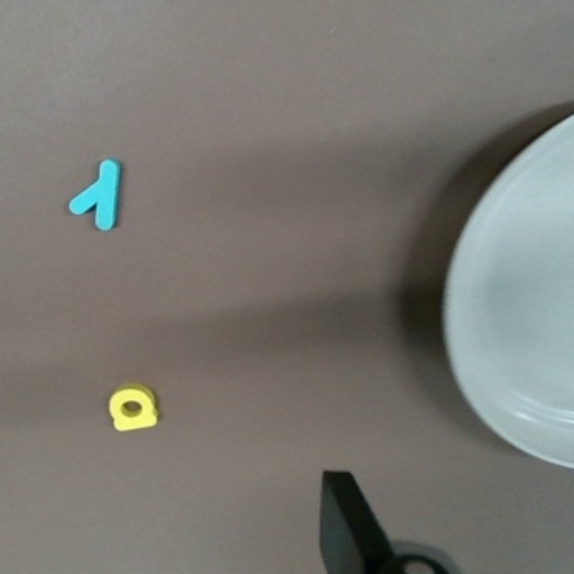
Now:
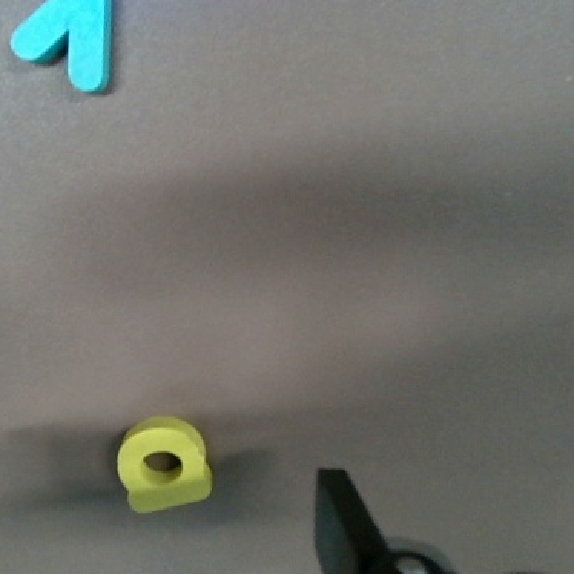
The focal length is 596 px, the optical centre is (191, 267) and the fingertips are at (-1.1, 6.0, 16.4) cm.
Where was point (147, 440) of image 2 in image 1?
[125, 395]
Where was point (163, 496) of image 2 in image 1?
[132, 423]
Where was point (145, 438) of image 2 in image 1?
[124, 394]
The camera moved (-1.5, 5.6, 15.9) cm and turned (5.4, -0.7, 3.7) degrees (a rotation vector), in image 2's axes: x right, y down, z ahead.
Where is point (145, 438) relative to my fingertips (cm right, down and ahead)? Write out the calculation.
In image 1: (124, 394)
Lens distortion: small, but the point shifts too little to triangulate reliably
Depth ≈ 16.4 cm
Right of the camera = (x - centre x) × depth / focal length = (145 - 191) × 16.4 / 596 = -1.3 cm
Down from the camera = (y - centre y) × depth / focal length = (438 - 267) × 16.4 / 596 = 4.7 cm
From the fingertips = (right, down, depth) - fingertips = (-1.3, 4.7, 16.4) - (-1.1, 6.0, 16.4) = (-0.2, -1.3, 0.0) cm
If I closed now, would that point be between the fingertips? maybe
